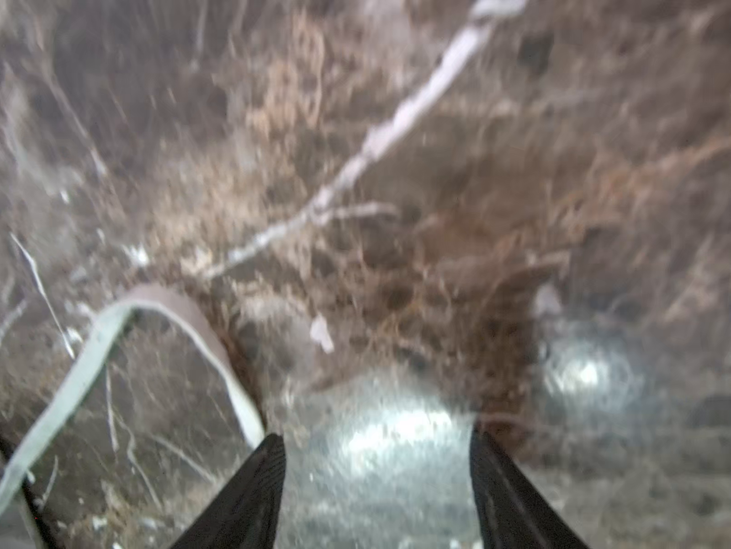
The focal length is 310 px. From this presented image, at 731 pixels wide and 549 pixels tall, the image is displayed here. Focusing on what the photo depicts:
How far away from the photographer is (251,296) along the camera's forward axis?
108 millimetres

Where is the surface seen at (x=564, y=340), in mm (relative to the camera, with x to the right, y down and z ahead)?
(54, 17, 81)

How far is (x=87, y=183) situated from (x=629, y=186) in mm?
173

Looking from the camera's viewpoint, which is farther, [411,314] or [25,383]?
[25,383]

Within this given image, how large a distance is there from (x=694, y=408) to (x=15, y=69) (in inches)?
9.36

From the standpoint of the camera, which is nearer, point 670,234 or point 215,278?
point 670,234

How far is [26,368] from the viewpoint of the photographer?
160 mm

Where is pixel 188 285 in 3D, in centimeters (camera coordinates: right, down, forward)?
(-6.5, 0.4, 11.6)

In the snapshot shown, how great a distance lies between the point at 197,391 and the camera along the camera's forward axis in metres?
0.128

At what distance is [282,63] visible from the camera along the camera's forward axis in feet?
0.285

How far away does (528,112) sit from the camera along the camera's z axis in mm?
72

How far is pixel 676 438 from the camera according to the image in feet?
0.256

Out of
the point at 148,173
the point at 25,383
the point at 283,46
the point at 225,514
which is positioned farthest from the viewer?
the point at 25,383

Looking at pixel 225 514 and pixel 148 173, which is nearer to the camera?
pixel 225 514

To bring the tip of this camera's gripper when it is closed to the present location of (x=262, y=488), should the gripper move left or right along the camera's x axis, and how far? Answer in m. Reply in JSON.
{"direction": "left", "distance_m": 0.028}

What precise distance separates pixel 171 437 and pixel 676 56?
202 mm

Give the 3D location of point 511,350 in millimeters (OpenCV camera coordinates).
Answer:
(42, 20, 86)

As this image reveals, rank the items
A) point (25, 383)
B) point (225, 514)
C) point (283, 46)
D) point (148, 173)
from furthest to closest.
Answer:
point (25, 383), point (148, 173), point (283, 46), point (225, 514)

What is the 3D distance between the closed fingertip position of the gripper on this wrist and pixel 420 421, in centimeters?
1.8

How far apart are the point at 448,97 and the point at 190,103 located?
0.079 meters

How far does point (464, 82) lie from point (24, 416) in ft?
0.841

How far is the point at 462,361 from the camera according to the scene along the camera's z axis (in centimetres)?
9.1

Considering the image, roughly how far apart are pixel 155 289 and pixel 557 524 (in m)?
0.140

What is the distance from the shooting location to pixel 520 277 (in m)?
0.081

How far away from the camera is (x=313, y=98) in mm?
86

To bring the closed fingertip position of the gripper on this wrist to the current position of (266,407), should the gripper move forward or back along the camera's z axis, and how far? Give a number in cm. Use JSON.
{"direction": "forward", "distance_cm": 2.4}

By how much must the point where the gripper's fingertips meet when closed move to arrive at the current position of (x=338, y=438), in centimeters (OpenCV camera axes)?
(-1.2, 0.4, 1.7)
